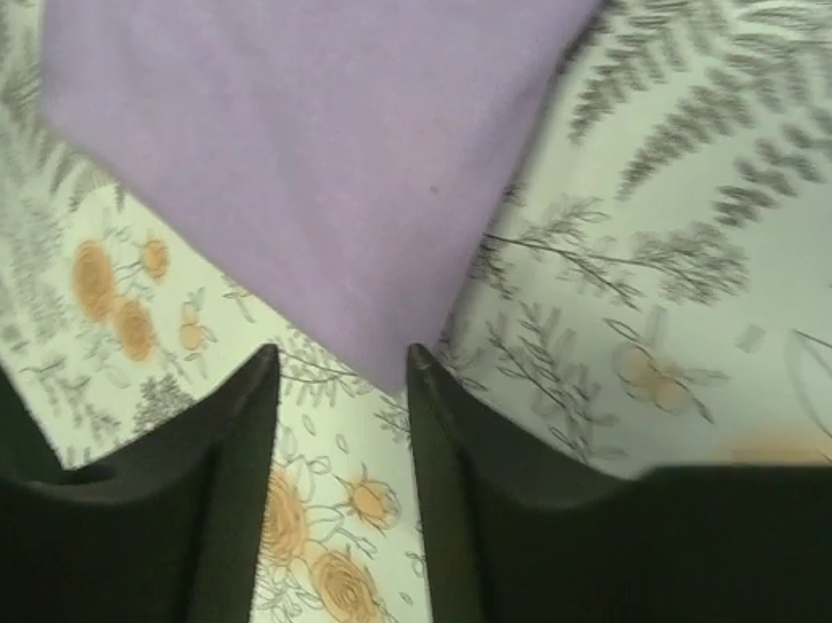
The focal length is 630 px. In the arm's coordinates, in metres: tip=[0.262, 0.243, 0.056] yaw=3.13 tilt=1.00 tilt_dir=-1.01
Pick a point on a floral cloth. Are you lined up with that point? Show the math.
Floral cloth: at (659, 309)
Spot straight below the gripper: (433, 335)
Offset right in the image ≈ 0.058 m
Offset up in the image ≈ 0.012 m
Image right, in the arm's axes = (cos(yaw), sin(yaw)) = (cos(3.13), sin(3.13)) = (-1.000, 0.012)
Image up, in the arm's axes = (-sin(yaw), cos(yaw)) = (-0.012, -1.000)
Move = offset right · image right + offset up · image up = 0.058 · (-1.000, 0.012) + 0.012 · (-0.012, -1.000) = (-0.058, -0.011) m
New position = tip + move = (0.262, 0.243) + (-0.058, -0.011) = (0.204, 0.232) m
Length of the move = √((-0.058)² + (-0.011)²) = 0.059 m
Lined up (within 0.02 m)? 0.059 ≥ 0.02, so no
